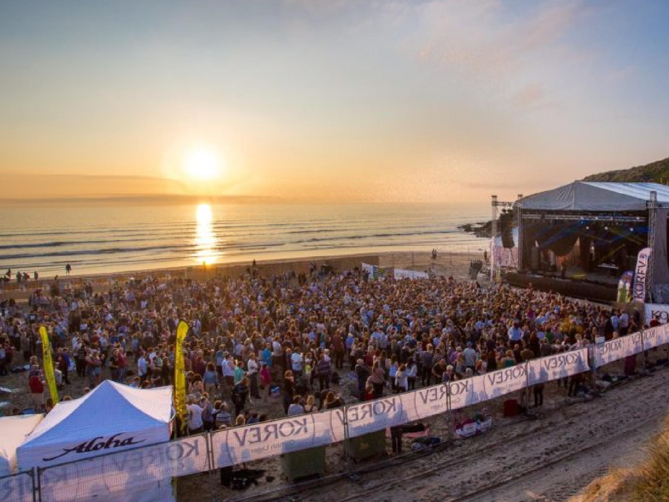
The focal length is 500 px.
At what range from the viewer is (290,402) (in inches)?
402

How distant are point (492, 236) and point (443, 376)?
1931cm

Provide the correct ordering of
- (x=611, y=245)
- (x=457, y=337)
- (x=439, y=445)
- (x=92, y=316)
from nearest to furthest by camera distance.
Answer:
(x=439, y=445) < (x=457, y=337) < (x=92, y=316) < (x=611, y=245)

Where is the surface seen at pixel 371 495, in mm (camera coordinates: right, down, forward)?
(586, 3759, 7617)

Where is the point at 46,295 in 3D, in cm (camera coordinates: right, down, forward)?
(-1406, 218, 2552)

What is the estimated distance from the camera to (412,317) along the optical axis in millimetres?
15950

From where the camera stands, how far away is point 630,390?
1109cm

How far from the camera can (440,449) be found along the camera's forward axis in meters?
8.97

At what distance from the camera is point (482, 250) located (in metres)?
58.9

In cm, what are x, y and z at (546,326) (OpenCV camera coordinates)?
(603, 214, 1374)

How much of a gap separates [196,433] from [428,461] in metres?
4.14

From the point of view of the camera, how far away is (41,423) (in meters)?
7.63

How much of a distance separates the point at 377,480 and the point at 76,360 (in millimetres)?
10462

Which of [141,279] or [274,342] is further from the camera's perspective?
[141,279]

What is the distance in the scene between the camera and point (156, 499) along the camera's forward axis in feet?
23.7

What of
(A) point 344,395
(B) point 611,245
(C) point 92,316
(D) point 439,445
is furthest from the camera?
(B) point 611,245

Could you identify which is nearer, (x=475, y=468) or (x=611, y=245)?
(x=475, y=468)

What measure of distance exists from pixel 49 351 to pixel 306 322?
8283 mm

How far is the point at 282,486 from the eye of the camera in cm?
811

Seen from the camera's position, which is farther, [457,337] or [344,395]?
[457,337]

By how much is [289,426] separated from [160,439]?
1.89 meters

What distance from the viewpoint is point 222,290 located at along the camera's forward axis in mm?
23765

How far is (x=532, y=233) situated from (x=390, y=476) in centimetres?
2122
